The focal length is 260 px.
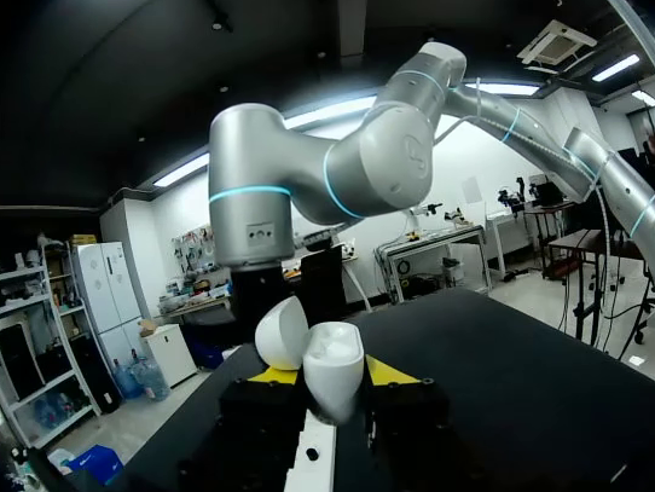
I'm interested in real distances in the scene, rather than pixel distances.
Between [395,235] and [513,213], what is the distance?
1446 mm

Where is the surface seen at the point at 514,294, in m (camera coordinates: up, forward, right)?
(-0.440, 1.949, 1.798)

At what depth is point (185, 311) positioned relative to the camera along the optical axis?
2.725m

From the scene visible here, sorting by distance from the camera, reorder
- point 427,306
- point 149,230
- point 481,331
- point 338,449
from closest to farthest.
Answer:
point 338,449 < point 481,331 < point 427,306 < point 149,230

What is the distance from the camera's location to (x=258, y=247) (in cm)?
24.9

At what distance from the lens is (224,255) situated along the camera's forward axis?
24.9 cm

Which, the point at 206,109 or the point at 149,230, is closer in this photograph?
the point at 206,109

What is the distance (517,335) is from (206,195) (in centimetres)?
377.2

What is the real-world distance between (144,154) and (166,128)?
0.582 m

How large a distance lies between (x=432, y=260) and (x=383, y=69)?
8.188 ft

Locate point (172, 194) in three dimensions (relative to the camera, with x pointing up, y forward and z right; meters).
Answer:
(0.848, 3.422, -2.438)

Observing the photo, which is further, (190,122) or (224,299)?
(190,122)

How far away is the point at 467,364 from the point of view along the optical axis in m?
0.300

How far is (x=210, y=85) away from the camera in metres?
2.464

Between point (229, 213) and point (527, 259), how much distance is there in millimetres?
3737

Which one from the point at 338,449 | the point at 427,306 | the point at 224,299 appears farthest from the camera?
the point at 224,299

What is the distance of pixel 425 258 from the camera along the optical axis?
2.858 meters

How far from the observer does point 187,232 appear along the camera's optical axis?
335.6cm

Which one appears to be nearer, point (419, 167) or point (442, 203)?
point (419, 167)

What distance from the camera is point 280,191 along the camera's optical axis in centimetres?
26.9

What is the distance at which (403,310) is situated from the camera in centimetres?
62.4

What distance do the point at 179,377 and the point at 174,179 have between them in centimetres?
253.5

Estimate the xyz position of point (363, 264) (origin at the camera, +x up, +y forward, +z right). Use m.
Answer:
(-0.216, 3.040, 0.427)
